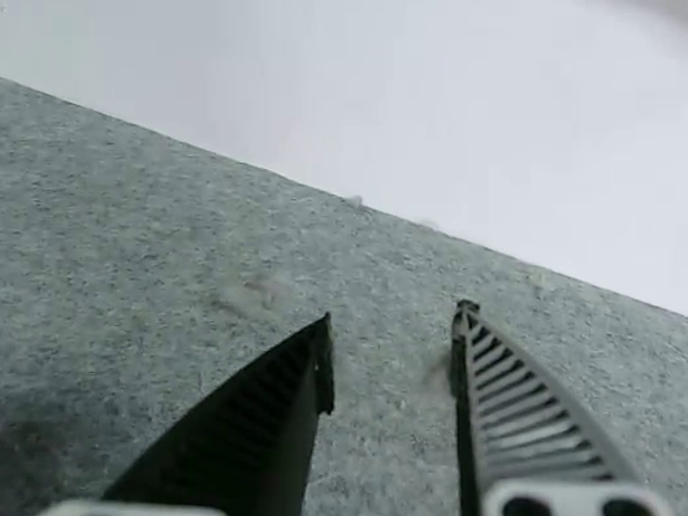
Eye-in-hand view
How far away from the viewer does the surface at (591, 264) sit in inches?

I'd estimate 18.3 inches.

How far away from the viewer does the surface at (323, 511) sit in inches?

I'd estimate 9.4 inches.

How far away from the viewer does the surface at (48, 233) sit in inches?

I'd estimate 13.0 inches.

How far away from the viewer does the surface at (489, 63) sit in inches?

I'd estimate 15.7 inches.

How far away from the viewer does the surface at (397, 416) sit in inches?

I'd estimate 11.5 inches.

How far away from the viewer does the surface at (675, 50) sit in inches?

I'd estimate 14.8 inches.

